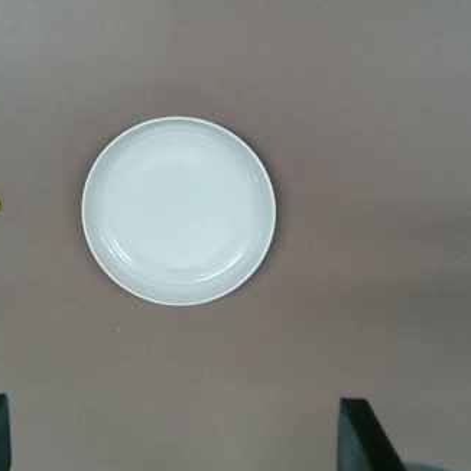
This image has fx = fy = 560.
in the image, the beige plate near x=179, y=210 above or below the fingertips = above
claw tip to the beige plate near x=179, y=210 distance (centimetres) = 43
